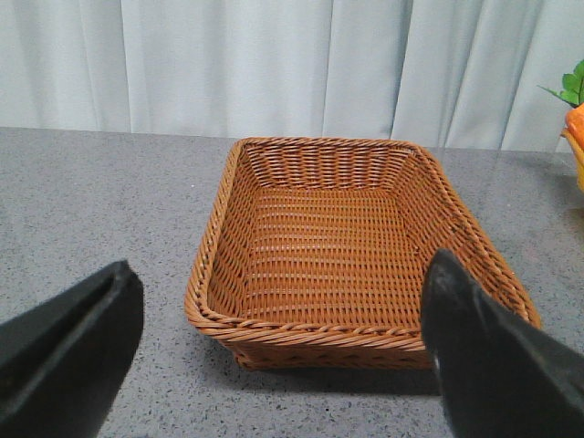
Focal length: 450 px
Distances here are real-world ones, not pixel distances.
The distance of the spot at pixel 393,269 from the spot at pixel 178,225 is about 24.0 centimeters.
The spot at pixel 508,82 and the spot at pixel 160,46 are 54.3 centimeters apart.
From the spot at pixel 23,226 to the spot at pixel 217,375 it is 30.1 centimeters.
